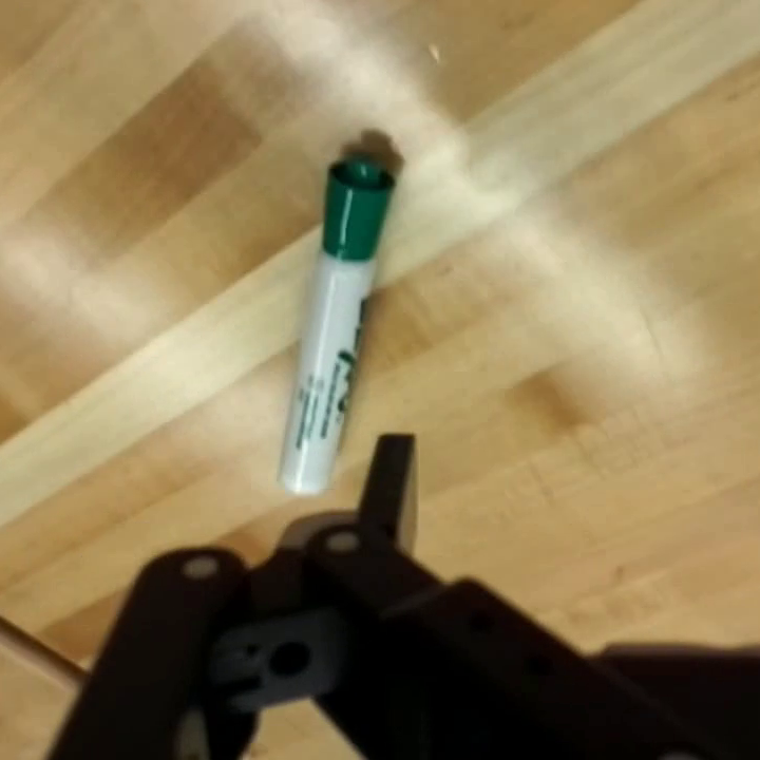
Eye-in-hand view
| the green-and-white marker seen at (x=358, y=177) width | 1.6 cm |
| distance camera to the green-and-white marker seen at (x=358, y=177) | 20.4 cm |
